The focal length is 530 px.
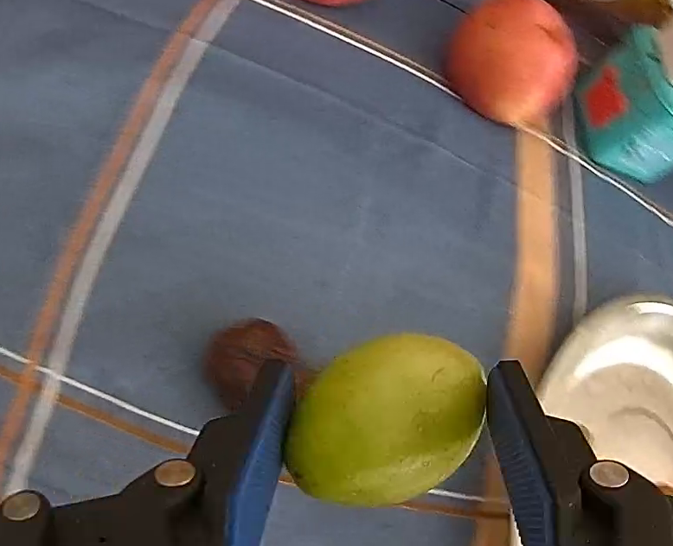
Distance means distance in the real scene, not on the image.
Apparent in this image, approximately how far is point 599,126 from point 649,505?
0.32 m

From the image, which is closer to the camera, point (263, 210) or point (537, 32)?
point (263, 210)

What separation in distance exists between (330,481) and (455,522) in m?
0.14

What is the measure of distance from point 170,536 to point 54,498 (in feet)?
0.45

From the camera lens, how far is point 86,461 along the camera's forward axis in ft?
0.57

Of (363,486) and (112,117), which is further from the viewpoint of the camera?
(112,117)

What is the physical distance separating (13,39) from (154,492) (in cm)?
24.1

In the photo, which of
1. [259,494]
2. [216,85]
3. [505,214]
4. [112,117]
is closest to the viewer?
[259,494]

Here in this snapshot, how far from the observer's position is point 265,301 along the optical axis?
0.22 meters

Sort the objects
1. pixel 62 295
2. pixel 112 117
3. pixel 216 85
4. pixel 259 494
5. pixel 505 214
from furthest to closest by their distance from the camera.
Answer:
pixel 505 214, pixel 216 85, pixel 112 117, pixel 62 295, pixel 259 494

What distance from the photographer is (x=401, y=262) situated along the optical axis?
0.805ft

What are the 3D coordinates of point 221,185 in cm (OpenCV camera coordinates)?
(-5.1, -3.8, 22.8)

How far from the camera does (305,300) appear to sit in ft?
0.74

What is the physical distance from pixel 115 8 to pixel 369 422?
247mm

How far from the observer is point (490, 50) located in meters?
0.26

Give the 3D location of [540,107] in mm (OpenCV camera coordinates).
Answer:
(117, -95, 281)

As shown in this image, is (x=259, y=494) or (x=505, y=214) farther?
(x=505, y=214)

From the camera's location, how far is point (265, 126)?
0.24m

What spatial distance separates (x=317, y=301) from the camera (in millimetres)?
227

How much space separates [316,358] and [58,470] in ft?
0.38

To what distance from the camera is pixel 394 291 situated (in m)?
0.24

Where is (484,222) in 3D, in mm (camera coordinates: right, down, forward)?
(77, -26, 269)

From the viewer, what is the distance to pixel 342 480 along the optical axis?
10.0 cm
